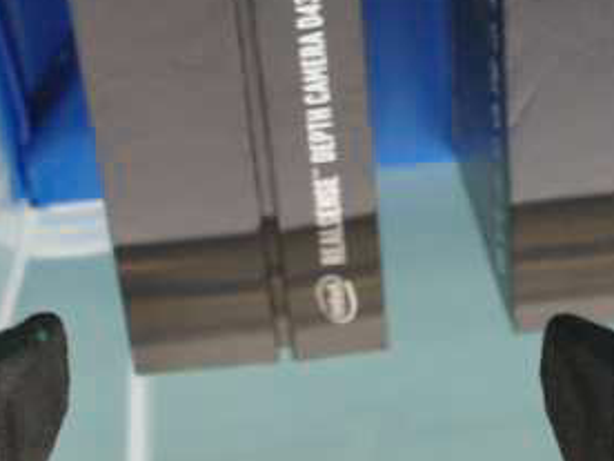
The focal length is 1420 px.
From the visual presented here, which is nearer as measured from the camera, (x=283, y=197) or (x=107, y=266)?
(x=283, y=197)

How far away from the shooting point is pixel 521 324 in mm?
294

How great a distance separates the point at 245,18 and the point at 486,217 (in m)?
0.084

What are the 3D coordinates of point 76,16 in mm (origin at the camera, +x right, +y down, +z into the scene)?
(-42, -39, 258)

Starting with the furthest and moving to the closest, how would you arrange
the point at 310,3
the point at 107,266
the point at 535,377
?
the point at 107,266 > the point at 535,377 > the point at 310,3

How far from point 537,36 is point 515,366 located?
0.078m

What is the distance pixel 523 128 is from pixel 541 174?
1.1cm

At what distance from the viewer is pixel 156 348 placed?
290 mm

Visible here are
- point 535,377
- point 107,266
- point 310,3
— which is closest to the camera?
point 310,3

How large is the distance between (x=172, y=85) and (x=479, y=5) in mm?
68

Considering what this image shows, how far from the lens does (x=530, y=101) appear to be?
272 millimetres

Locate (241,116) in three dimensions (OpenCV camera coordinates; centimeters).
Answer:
(-1.2, -2.1, 26.9)

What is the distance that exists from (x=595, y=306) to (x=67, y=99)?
0.457 feet

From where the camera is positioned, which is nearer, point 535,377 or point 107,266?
point 535,377

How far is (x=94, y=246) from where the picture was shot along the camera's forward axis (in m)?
0.360

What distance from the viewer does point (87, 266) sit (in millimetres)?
353

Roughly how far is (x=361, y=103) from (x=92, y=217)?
0.118 metres

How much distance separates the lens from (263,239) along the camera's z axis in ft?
0.924

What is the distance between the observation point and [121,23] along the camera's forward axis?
259 mm

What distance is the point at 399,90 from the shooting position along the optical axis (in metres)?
0.360

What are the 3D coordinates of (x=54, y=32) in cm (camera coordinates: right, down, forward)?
(-6.2, -4.8, 34.7)

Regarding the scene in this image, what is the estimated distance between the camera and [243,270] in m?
0.283

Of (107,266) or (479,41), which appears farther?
(107,266)
